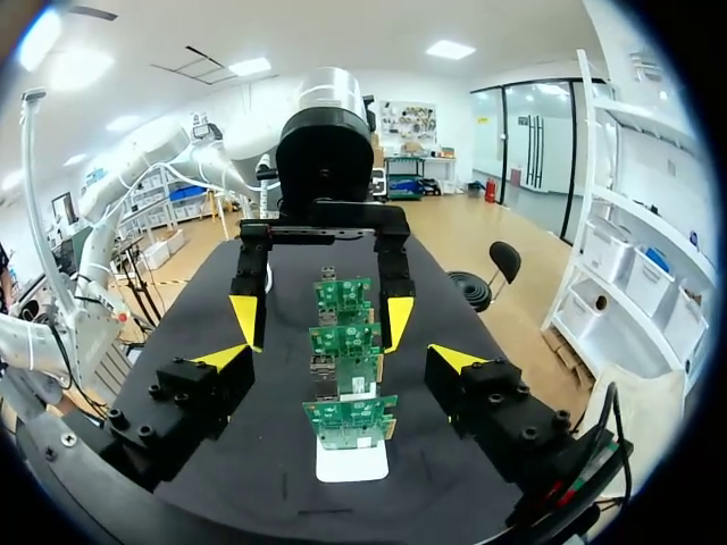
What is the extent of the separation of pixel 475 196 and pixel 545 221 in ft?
4.952

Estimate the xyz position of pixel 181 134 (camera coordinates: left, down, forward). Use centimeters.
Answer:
(41.9, -32.8, 42.6)

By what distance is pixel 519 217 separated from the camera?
301.2 centimetres

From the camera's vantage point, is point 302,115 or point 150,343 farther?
point 150,343

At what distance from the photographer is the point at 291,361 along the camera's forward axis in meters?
0.347

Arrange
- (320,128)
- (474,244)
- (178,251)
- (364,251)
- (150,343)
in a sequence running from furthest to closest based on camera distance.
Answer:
(178,251), (474,244), (364,251), (150,343), (320,128)

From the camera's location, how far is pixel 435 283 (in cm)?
50.8

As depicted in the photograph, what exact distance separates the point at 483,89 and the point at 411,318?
4.934 m

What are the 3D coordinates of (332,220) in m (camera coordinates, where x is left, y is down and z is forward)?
(0.012, -0.034, 0.183)

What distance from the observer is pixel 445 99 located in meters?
3.437

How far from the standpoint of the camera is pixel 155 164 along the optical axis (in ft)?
1.390

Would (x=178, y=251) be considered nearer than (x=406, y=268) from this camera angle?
No

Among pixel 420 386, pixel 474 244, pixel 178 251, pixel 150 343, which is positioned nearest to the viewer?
pixel 420 386

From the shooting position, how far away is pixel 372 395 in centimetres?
26.4

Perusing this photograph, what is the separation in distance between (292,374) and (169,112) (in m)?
5.337

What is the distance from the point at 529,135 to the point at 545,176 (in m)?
0.730

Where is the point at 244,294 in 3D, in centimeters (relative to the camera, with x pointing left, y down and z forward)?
(7.0, 2.0, 15.1)

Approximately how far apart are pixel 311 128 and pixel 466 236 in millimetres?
2702

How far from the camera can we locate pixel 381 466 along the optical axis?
0.193 metres

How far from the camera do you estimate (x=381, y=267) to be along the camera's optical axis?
17.4cm

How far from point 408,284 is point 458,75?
5.147 meters

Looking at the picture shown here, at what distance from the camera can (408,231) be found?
0.599 ft

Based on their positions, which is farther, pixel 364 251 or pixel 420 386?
pixel 364 251
